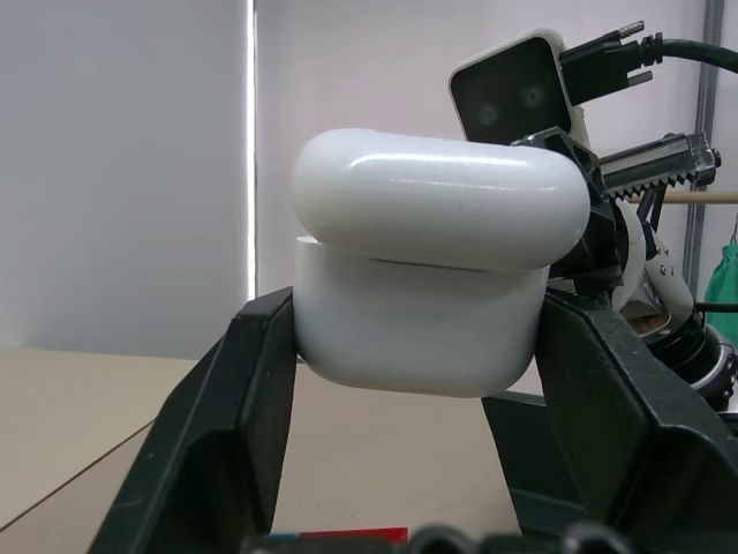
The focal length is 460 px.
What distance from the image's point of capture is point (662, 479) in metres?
0.062

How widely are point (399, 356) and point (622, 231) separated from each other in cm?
10.7

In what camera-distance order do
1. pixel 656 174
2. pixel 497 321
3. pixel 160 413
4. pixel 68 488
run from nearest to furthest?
1. pixel 160 413
2. pixel 497 321
3. pixel 656 174
4. pixel 68 488

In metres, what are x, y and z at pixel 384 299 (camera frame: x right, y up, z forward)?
(0.004, -0.004, 0.087)

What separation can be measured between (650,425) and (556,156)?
0.142 ft

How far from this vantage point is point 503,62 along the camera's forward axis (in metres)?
0.174

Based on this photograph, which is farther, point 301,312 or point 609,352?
point 301,312

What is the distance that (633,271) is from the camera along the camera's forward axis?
0.533 ft

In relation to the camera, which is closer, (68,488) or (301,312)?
(301,312)

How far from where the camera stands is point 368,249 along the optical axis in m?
0.078

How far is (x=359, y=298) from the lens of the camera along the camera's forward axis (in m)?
0.087

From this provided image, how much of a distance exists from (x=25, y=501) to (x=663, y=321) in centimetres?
48.6

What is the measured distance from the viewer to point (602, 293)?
15.3cm

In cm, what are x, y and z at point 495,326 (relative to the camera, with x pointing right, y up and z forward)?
(2.5, -0.9, 8.6)

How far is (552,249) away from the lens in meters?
0.074

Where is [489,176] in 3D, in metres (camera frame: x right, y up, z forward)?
(0.019, 0.016, 0.071)

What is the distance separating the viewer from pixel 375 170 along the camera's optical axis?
0.072 m

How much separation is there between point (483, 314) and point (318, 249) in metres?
0.033

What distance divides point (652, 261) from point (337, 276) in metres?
0.210

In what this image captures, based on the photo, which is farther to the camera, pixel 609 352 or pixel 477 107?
pixel 477 107

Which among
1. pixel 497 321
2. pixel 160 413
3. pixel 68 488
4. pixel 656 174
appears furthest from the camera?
pixel 68 488

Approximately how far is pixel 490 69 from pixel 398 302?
13.3 cm

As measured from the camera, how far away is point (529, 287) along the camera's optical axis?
0.085 metres
